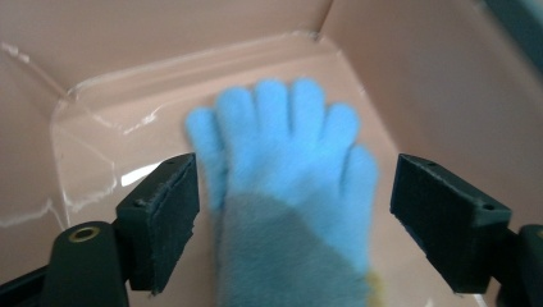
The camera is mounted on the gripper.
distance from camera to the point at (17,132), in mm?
119 mm
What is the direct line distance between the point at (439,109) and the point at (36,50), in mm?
186 mm
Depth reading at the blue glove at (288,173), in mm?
128 mm
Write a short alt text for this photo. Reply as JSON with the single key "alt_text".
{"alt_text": "A light blue glove lying in a shiny tan bin, seen between dark gripper jaws"}
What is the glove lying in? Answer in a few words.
A shiny tan bin
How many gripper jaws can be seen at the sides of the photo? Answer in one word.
Two
